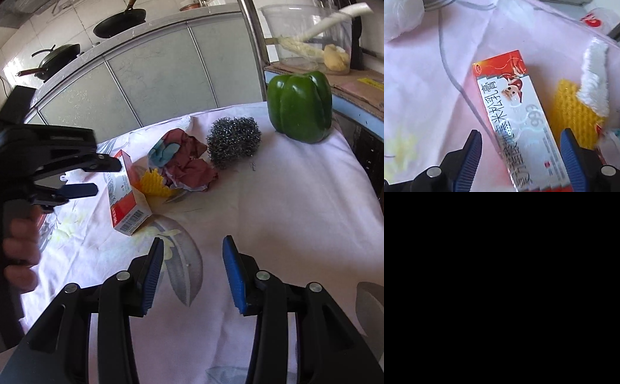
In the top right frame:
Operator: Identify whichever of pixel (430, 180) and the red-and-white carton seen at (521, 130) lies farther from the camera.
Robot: The red-and-white carton seen at (521, 130)
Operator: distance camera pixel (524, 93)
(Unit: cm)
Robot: 14.7 cm
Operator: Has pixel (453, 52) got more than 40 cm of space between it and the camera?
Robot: No
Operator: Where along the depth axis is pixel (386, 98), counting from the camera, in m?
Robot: 0.149 m
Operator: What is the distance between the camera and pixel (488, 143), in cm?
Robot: 15.9 cm
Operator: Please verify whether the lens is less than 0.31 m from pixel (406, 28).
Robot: Yes
